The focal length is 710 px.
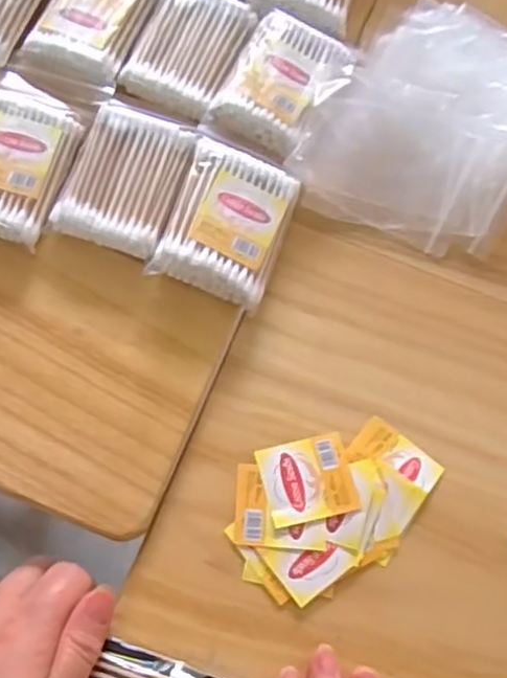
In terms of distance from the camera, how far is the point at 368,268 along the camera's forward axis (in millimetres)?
392

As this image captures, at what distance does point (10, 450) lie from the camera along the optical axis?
32.3 cm

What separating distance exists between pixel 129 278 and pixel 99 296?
0.018 m

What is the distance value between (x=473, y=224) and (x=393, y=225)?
4.1cm

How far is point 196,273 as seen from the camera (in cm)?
35.4

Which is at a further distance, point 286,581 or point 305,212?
point 305,212

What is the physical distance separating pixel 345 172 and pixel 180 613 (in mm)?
247

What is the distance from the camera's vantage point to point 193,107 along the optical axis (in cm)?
39.2

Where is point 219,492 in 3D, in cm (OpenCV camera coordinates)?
(-1.7, 7.5, 33.9)

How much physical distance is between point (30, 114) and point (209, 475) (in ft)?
0.687

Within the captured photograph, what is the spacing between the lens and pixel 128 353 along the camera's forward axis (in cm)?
35.0

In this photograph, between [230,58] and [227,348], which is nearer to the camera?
[227,348]

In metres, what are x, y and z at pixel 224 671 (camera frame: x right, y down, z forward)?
(-0.013, 0.151, 0.310)

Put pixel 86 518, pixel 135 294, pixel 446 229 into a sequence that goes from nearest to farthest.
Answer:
pixel 86 518 → pixel 135 294 → pixel 446 229

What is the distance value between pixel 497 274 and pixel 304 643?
0.217m

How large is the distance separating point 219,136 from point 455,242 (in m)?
0.138

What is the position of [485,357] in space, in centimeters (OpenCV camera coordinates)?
(11.9, 1.1, 38.3)

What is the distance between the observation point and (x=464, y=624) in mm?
333

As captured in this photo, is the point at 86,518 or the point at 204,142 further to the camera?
the point at 204,142

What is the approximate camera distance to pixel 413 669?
321 mm

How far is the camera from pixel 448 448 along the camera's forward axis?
0.363 meters

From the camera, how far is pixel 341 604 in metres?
0.328

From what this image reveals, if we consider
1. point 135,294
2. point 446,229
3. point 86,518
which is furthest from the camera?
point 446,229
